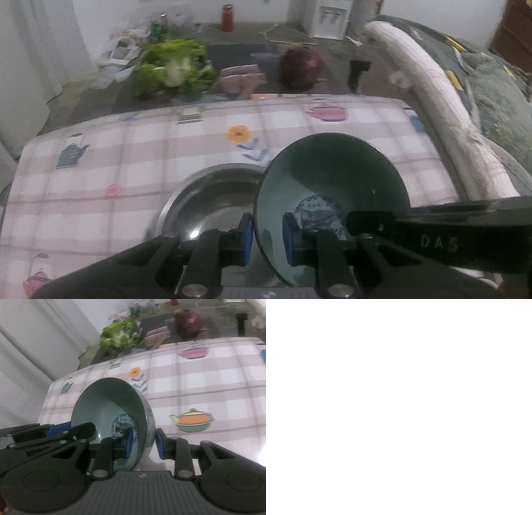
| range to point (55, 360) | 131.5 cm. |
| point (34, 407) compared to the table at (208, 380), nearer | The table at (208, 380). |
| point (36, 382) depth (from camera) | 115.4 cm. |
| camera range to point (209, 426) | 22.5 cm. |
| the table at (208, 380) to point (84, 352) straight line | 170.3 cm. |
| point (47, 332) or point (84, 352) in front | Point (47, 332). |
| lens-to-point (48, 306) distance | 108.2 cm. |
